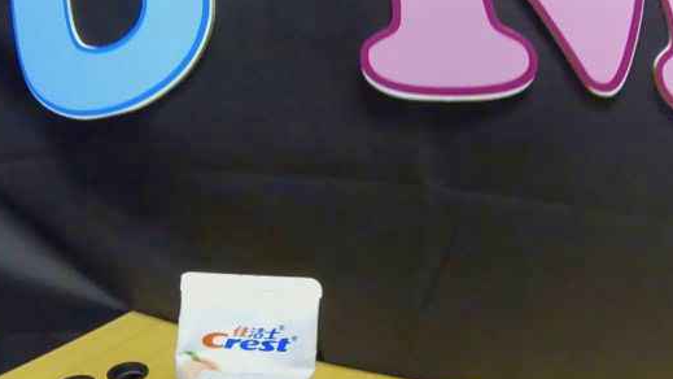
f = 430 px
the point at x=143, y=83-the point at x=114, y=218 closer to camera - The point at x=143, y=83
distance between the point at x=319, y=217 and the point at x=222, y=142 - 11.1 cm
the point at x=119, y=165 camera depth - 39.9 cm
